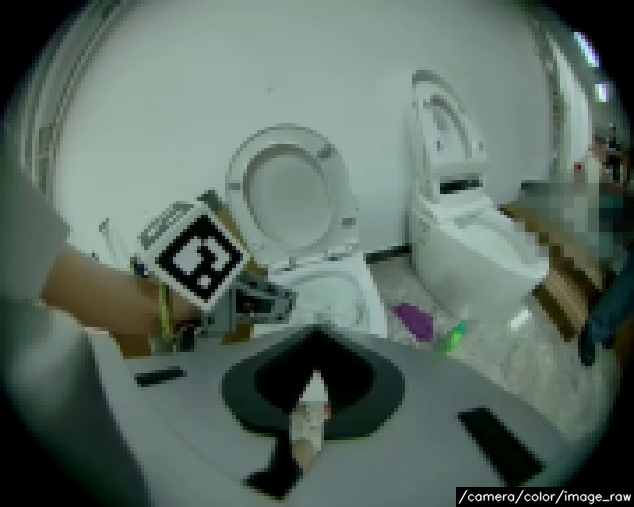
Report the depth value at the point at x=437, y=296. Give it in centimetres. 60.4 cm
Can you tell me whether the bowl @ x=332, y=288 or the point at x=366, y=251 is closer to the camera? The bowl @ x=332, y=288
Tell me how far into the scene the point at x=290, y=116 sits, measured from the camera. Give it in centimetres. 48.7 cm
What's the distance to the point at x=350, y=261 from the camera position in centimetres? 47.9 cm
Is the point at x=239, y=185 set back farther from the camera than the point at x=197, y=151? No
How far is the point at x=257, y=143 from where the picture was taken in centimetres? 32.6 cm
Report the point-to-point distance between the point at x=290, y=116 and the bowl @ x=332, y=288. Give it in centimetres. 71.9 cm
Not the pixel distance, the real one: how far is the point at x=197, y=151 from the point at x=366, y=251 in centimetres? 106.8 cm
